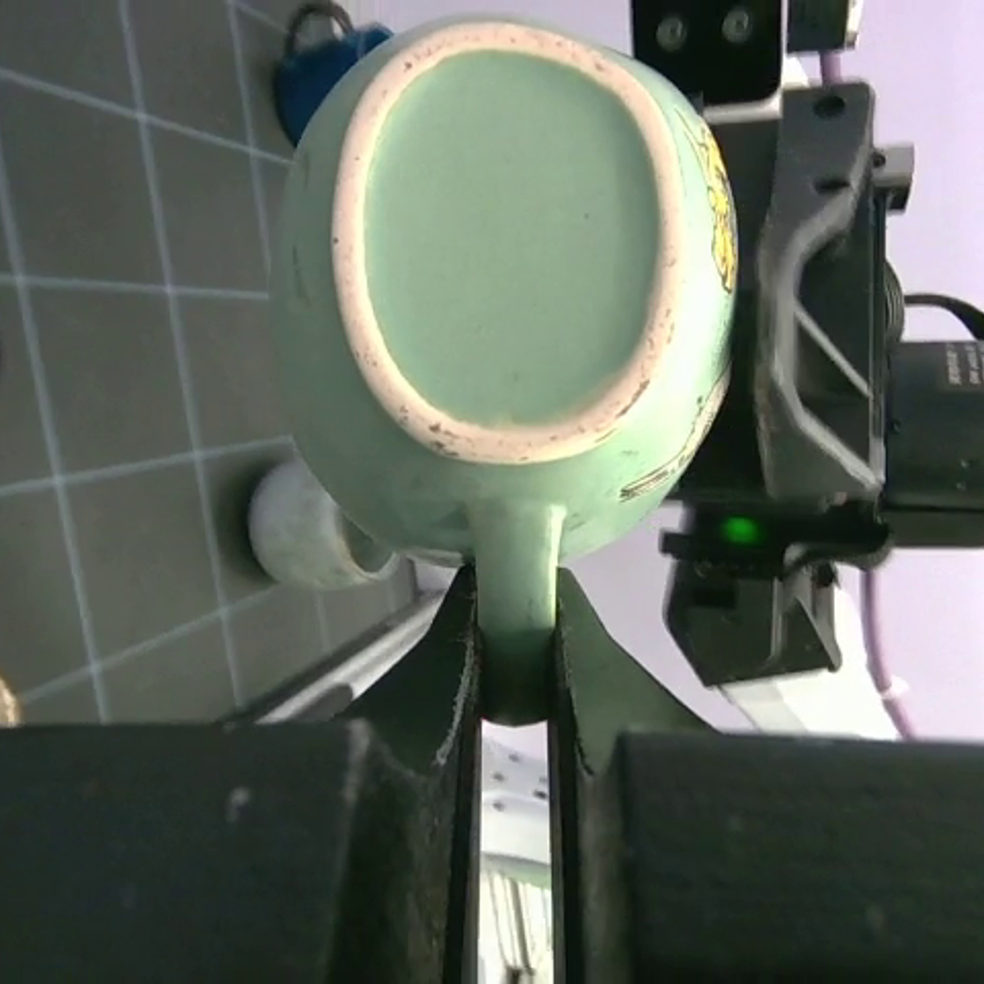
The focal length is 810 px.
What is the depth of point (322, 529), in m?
0.537
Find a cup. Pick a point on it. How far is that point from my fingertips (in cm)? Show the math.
Where the fingertips would meet: at (514, 595), depth ≈ 14.9 cm
Cup: at (505, 261), depth ≈ 9.6 cm
Ahead = object depth - fingertip depth = 9.6 - 14.9 = -5.3 cm
Right of the fingertips ≈ 0.0 cm
Down from the fingertips ≈ -4.6 cm
Straight-line distance = √(ahead² + right² + down²) = √((-5.3)² + 0.0² + (-4.6)²) = 7.0 cm
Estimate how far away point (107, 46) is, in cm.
48.4
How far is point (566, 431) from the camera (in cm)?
9.8
